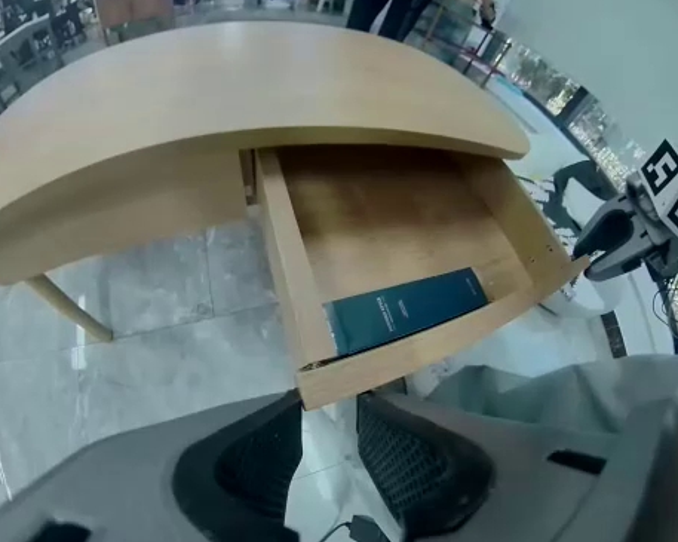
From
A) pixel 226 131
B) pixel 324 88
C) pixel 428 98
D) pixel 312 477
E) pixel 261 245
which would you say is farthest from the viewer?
pixel 261 245

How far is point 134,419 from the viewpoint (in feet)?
1.041

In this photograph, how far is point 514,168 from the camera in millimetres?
828

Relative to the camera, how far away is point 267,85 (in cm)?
15.2

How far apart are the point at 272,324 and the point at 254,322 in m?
0.041

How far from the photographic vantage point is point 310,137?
14.2cm

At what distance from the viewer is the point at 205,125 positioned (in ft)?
0.376

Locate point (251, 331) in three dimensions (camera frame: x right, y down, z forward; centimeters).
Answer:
(-19.7, 13.8, 47.6)

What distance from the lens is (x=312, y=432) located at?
16.42 inches

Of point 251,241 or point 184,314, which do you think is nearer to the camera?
point 184,314

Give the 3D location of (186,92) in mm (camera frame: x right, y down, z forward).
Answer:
(-117, -143, 129)

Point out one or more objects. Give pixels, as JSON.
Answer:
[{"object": "dark blue book", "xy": [408, 311]}]

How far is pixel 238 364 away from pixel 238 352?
0.026m

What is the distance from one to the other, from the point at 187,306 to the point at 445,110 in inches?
23.58

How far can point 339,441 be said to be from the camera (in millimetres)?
418

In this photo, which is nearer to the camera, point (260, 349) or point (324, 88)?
point (324, 88)

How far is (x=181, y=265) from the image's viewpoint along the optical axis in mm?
500

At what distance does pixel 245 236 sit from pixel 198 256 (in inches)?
5.37
